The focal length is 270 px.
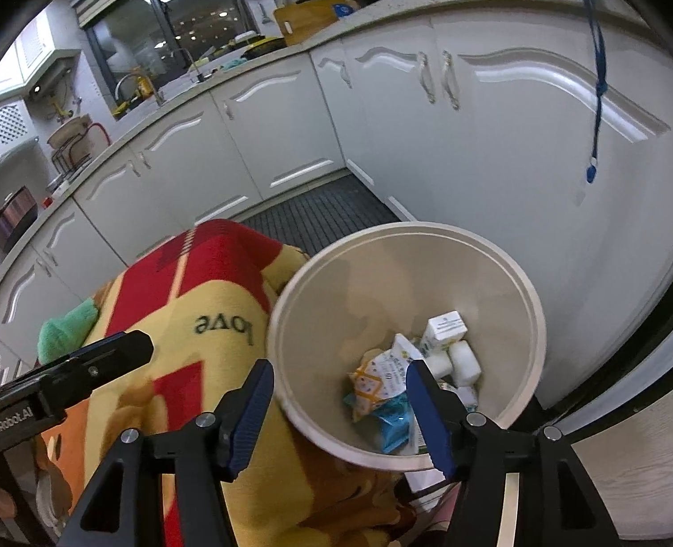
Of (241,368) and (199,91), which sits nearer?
(241,368)

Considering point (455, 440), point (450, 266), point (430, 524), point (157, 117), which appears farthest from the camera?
point (157, 117)

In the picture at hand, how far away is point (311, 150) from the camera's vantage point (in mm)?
1272

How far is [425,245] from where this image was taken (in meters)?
0.322

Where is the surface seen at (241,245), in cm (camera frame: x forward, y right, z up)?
(31.9, -11.5, 3.6)

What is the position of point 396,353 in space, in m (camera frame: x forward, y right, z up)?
(0.379, 0.087, -0.115)

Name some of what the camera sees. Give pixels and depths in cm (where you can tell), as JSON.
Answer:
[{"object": "printed wrapper", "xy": [377, 376], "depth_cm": 37.9}, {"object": "round beige trash bin", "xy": [502, 265], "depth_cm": 25.0}, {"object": "blue packet", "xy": [393, 418], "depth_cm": 35.7}, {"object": "blue lanyard", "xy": [598, 87]}]

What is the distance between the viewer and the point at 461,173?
472 mm

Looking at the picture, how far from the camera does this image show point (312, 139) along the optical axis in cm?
123.4

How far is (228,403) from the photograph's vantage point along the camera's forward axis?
0.081 m

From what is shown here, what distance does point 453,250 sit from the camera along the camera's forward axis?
30.4cm

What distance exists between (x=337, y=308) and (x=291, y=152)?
112.2 centimetres

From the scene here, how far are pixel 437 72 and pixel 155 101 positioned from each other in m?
1.691

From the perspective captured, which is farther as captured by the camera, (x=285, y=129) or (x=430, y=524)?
(x=285, y=129)

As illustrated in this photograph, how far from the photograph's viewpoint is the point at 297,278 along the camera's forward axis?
307mm

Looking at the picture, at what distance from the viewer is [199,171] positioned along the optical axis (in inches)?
45.35

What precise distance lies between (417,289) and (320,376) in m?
0.179

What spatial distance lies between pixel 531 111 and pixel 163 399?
0.485 m
